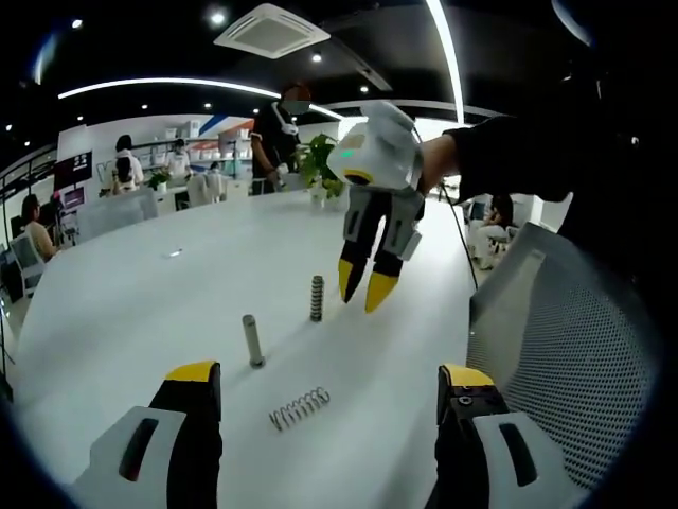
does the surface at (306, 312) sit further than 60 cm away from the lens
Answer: Nope.
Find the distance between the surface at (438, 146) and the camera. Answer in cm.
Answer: 22.0 cm.
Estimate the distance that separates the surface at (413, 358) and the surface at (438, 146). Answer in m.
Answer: 0.243 m.
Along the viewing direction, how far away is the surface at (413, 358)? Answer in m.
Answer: 0.217 m.
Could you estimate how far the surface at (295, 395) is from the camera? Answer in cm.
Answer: 17.1 cm.
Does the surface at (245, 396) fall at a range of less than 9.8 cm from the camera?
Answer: Nope.
